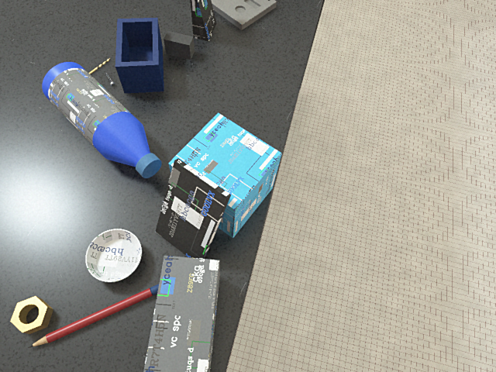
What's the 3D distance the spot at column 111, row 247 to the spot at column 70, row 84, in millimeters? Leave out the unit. 217
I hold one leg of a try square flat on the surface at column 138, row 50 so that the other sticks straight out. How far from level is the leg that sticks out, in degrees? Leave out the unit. 88
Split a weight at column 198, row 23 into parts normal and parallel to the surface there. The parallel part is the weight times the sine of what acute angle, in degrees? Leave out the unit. 90
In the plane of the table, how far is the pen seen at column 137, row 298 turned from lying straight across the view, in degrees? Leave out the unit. 26
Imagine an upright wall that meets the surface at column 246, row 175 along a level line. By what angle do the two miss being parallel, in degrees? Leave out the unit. 90
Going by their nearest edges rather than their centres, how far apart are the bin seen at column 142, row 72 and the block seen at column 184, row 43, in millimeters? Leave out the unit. 5
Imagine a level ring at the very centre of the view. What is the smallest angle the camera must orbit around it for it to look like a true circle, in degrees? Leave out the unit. 27
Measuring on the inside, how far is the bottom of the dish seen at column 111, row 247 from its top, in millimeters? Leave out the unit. 15
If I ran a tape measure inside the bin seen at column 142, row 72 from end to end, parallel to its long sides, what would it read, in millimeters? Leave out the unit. 79
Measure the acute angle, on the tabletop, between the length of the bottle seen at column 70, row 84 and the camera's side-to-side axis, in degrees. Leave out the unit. 45
